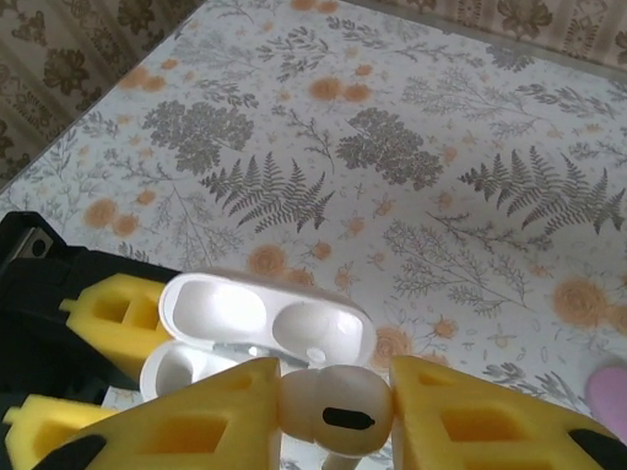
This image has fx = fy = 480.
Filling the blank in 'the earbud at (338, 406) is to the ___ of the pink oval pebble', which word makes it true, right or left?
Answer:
left
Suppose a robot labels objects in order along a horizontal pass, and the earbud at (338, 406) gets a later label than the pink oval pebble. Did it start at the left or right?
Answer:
right
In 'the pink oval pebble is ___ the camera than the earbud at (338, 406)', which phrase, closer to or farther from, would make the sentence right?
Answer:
farther from
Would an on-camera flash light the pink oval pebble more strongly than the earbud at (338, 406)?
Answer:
no
